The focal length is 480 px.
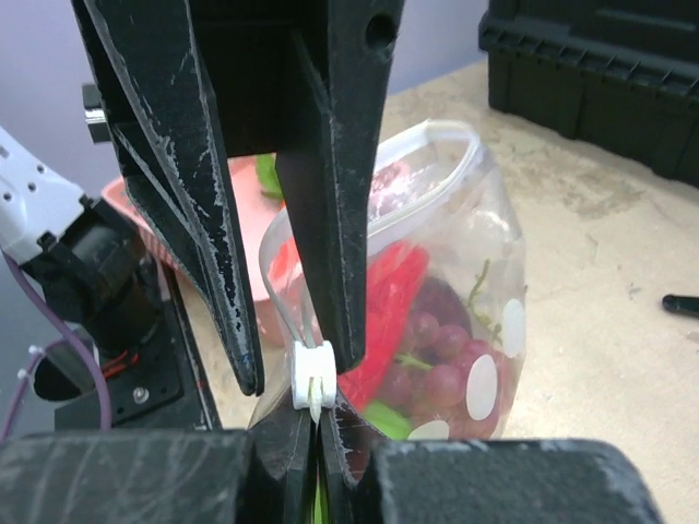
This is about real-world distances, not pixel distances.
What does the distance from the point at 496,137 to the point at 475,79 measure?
17.4 cm

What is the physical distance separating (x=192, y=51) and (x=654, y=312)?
1.432 ft

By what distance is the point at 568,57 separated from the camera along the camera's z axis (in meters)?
0.522

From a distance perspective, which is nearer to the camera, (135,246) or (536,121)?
(135,246)

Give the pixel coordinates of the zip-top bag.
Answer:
(462, 252)

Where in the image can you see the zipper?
(429, 137)

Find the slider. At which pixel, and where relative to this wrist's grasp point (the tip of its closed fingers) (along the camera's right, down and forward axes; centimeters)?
(314,377), offset (0.3, -1.1, -3.4)

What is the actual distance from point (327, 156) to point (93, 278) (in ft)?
1.081

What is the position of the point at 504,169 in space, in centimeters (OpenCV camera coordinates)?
(18.3, -11.0, 57.8)

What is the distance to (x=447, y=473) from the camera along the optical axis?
33 mm

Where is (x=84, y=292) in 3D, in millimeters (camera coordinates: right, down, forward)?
(-215, 24, 370)

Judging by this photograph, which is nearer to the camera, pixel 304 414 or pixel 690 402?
pixel 304 414

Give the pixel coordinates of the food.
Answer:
(391,295)

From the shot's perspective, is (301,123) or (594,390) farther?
(594,390)

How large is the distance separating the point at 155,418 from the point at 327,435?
0.366m

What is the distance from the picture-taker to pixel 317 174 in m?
0.113

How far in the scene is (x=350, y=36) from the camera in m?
0.100

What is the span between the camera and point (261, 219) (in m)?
0.574

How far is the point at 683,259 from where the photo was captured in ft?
1.461

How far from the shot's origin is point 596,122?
556 millimetres

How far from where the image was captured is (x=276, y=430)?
0.090 m
